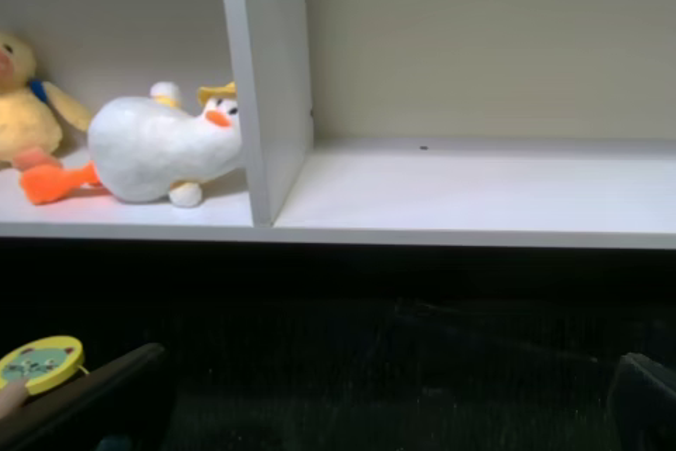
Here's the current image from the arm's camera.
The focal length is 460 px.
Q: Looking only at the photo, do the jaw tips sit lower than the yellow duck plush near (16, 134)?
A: yes
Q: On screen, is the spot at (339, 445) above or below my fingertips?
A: below
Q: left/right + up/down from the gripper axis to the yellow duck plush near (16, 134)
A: left 31.7 cm, then down 4.6 cm
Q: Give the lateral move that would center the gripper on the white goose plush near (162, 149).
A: left 16.4 cm
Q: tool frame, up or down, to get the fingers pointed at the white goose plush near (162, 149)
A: down
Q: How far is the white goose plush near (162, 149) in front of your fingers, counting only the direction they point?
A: around 22.6 cm
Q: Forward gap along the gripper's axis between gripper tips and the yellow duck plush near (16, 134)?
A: around 28.6 cm
